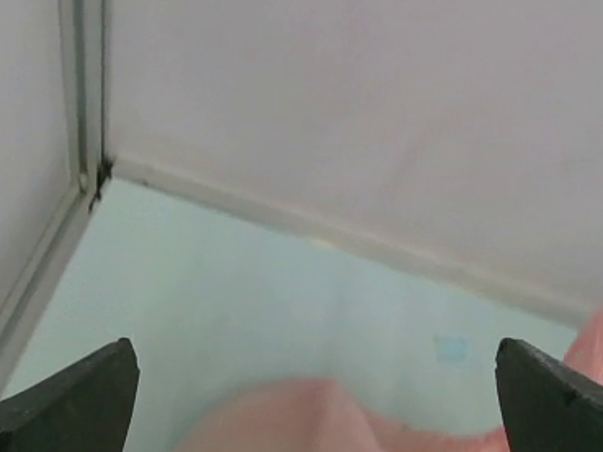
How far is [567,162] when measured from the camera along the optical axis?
0.55 metres

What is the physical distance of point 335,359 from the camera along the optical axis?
60.5 centimetres

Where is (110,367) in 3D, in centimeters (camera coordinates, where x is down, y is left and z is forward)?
(2.9, 4.0, 13.5)

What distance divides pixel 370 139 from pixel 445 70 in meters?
0.10

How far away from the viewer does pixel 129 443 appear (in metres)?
0.51

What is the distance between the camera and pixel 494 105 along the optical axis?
52.2 cm

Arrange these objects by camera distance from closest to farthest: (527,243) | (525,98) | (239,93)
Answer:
(525,98) < (239,93) < (527,243)

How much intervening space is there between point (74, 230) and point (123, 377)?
0.51m

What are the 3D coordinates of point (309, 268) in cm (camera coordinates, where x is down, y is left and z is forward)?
(4.1, -0.7, 65.9)

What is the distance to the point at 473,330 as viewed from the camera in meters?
0.67

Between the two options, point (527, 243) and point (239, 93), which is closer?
point (239, 93)

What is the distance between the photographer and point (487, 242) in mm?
643

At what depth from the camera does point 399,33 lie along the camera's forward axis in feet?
1.62

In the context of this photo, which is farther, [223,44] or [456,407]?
[456,407]

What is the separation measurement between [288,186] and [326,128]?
8.8 cm

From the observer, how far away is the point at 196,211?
2.182 ft

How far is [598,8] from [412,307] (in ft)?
1.07

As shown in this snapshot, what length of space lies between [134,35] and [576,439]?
0.51 metres

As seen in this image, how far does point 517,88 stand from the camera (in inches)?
19.97

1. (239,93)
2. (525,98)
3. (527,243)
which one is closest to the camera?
(525,98)

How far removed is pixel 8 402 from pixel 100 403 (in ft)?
0.07

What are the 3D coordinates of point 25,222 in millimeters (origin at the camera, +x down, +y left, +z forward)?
(-3, 233, 557)

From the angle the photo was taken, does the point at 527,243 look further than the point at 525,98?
Yes
